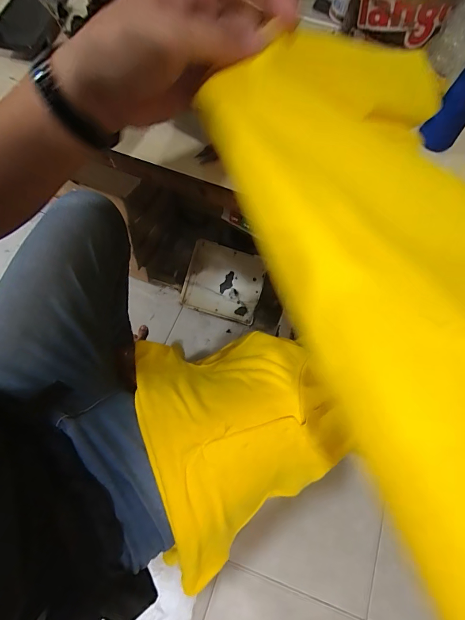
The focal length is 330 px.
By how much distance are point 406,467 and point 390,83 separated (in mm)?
292

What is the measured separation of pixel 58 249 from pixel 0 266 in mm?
819

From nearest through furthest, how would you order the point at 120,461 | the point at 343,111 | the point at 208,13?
the point at 208,13 → the point at 343,111 → the point at 120,461

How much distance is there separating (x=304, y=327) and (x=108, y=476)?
1.103 feet

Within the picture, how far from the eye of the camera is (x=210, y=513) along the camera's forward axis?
0.429m

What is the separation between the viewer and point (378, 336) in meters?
0.208

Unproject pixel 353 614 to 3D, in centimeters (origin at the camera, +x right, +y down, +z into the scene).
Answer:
(30.6, 76.7, 83.5)

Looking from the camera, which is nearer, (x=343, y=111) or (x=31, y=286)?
(x=343, y=111)

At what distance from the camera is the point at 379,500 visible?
0.900 meters

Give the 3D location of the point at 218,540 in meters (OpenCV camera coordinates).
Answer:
(-0.019, 0.320, 0.461)

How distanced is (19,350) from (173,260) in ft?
2.472

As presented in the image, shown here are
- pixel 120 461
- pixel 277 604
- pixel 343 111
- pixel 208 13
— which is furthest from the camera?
pixel 277 604

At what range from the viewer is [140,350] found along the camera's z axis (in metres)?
0.596

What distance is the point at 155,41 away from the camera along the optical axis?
0.203m

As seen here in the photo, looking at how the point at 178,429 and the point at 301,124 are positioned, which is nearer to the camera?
the point at 301,124

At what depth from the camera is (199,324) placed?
3.679 ft

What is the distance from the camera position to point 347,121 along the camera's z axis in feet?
0.805

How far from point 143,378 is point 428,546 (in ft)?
1.401

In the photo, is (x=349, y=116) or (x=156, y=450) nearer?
(x=349, y=116)

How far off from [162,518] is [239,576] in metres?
0.622

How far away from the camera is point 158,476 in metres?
0.427

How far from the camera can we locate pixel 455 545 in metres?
0.193

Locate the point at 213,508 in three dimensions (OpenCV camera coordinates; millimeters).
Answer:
(-25, 258, 432)
